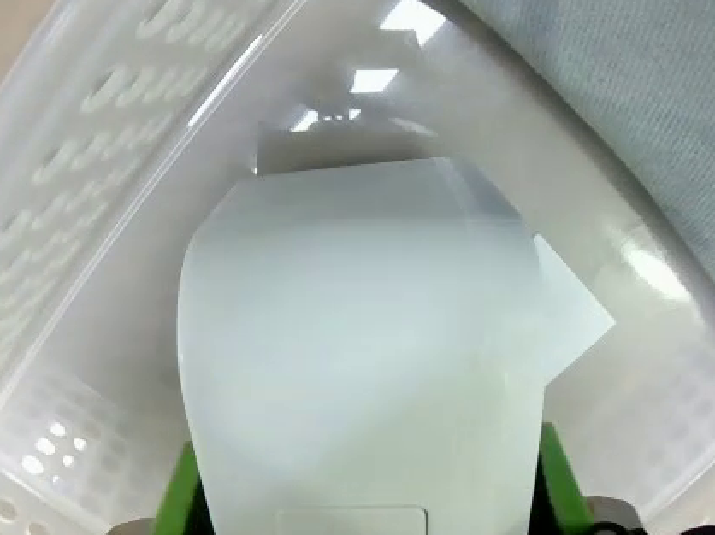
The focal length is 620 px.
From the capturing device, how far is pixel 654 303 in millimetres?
160

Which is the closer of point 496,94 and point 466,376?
point 466,376

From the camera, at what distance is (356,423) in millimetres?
82

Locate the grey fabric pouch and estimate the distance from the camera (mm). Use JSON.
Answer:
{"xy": [628, 57], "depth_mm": 104}

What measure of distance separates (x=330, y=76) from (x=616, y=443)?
0.447ft

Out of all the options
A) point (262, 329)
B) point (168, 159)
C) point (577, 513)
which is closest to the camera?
point (262, 329)

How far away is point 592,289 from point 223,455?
0.370 ft

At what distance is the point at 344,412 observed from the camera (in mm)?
81

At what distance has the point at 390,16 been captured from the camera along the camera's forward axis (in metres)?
0.132

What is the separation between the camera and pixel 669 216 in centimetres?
13.7

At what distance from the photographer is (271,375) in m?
0.080

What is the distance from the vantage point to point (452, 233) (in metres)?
0.083

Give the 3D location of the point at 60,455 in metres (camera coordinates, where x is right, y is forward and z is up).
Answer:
(-0.087, 0.164, -0.056)

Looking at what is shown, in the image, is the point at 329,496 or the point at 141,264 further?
the point at 141,264

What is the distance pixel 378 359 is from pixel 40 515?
0.140 meters

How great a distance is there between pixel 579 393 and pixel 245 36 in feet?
0.426

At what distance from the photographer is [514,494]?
0.088m

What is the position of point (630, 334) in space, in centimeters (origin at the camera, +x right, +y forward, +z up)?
(7.7, 16.3, -1.8)
